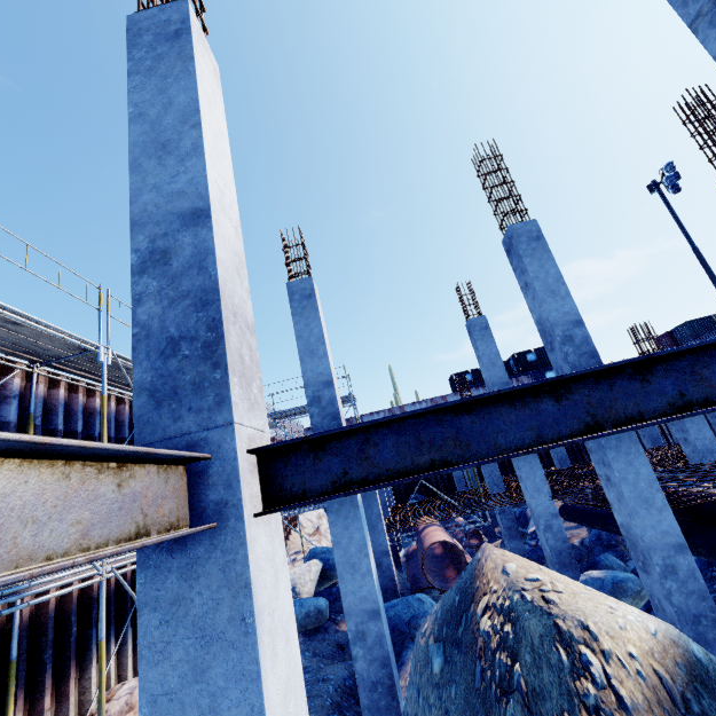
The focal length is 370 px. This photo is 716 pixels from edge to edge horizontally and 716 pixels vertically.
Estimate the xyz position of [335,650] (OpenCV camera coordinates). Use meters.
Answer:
(-0.52, 6.61, 8.29)

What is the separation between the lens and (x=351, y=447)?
2252 mm

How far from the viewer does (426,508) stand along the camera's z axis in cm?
1568

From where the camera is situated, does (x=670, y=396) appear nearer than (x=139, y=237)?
Yes

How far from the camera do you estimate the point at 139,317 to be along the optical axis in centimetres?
238

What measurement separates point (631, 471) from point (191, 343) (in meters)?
7.22

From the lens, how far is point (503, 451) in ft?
7.05

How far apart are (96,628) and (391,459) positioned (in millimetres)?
9265

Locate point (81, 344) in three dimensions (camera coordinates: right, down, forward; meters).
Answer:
(-5.09, -0.25, 6.73)

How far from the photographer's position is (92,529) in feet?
4.44

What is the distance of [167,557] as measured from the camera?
1.91 m

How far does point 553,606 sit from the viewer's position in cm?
300

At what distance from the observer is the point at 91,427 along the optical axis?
338 inches

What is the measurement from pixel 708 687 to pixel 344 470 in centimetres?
298

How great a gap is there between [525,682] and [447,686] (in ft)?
4.29

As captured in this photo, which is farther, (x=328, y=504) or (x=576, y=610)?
(x=328, y=504)

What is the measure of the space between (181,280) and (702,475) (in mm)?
11510

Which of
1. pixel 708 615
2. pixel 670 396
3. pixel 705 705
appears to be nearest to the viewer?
pixel 670 396

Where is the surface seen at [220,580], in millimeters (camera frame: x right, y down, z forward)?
(-696, 1125, 1851)

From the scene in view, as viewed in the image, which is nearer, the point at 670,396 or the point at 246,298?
the point at 670,396

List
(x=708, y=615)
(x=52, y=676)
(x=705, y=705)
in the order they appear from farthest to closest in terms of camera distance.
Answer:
(x=52, y=676) > (x=708, y=615) > (x=705, y=705)

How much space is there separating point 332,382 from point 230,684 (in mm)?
5700

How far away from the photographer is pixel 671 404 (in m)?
2.12
